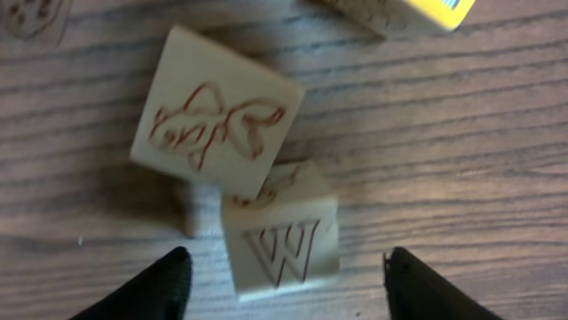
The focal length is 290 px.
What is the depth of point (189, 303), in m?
0.12
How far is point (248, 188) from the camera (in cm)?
7.0
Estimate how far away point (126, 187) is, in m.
0.10
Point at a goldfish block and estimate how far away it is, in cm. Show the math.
Location: (222, 107)
Edge pixels: (150, 91), (280, 145)
Span in the image = √((280 − 150)² + (145 − 91)²) = 141 px
True span ≈ 3.0 cm
Distance from the camera = focal length × true span / span in the image = 290 × 3.0 / 141 = 6.2 cm
